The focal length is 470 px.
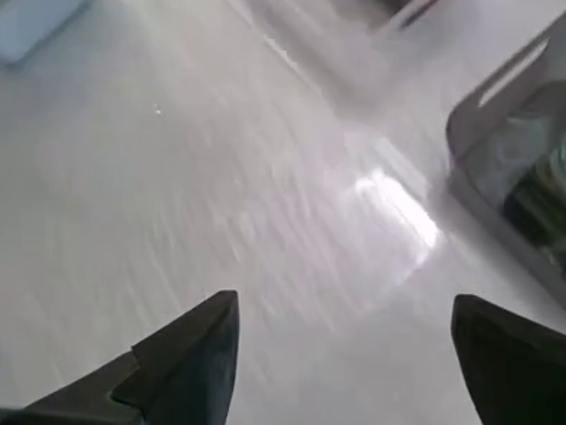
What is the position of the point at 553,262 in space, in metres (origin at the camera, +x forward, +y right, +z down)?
(0.267, 0.161, 0.030)

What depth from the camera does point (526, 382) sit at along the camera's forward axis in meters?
0.07

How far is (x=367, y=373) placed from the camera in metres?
0.32

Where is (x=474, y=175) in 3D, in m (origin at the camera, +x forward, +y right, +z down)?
(0.335, 0.141, -0.027)

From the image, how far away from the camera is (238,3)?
42.7 cm

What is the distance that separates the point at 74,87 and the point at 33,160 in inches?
3.08

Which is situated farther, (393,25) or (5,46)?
(5,46)

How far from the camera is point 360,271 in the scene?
0.34 meters

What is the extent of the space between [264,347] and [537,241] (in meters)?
0.20

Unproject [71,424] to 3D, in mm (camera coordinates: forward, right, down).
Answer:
(45, -20, 21)

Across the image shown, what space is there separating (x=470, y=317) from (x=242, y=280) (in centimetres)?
27.9

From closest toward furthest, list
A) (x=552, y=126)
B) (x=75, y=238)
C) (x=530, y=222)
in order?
(x=530, y=222), (x=552, y=126), (x=75, y=238)

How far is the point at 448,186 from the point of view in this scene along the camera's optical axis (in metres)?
0.34

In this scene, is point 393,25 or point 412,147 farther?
point 393,25

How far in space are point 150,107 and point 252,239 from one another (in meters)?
0.16

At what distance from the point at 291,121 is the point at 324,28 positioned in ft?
0.29

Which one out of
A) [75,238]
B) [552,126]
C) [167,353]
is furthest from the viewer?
[75,238]

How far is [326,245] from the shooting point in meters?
0.35

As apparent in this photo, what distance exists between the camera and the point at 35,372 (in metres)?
0.39

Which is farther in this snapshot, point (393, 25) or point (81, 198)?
point (81, 198)

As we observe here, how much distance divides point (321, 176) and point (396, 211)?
6.5 cm

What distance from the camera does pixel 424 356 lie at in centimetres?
31.8

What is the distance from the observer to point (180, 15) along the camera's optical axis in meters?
0.44
